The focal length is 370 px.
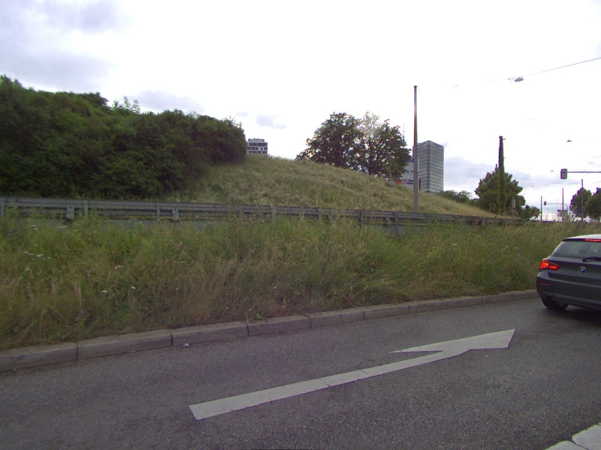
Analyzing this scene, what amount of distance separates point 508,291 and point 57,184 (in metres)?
21.0

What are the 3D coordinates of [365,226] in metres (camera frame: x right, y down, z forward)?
(1.51, 0.04, 8.69)

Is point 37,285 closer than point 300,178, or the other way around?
point 37,285

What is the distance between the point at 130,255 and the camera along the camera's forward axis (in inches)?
222

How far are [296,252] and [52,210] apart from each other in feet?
15.5

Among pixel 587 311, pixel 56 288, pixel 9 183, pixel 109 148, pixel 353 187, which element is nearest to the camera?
pixel 56 288

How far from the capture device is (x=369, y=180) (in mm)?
39119

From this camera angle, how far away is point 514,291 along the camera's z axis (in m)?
8.00

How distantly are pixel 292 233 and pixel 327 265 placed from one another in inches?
43.3

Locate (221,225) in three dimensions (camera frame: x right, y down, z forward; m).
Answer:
(-1.55, 0.01, 7.17)

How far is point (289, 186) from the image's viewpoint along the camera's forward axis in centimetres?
3029

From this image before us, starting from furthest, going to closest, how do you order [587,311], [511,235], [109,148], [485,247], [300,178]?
1. [300,178]
2. [109,148]
3. [511,235]
4. [485,247]
5. [587,311]

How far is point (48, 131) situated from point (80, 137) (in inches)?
62.1

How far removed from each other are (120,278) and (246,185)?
23.1 metres

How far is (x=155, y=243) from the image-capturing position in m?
6.17

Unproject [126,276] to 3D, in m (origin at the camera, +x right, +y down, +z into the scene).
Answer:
(-2.58, 0.73, 5.35)

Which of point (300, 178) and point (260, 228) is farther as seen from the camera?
point (300, 178)

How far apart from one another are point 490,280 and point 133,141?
2199cm

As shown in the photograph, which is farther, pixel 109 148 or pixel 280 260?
pixel 109 148

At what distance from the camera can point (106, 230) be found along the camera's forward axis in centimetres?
626

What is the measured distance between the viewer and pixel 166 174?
24142 millimetres

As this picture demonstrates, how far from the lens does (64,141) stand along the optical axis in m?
20.1

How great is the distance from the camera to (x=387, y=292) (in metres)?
6.78
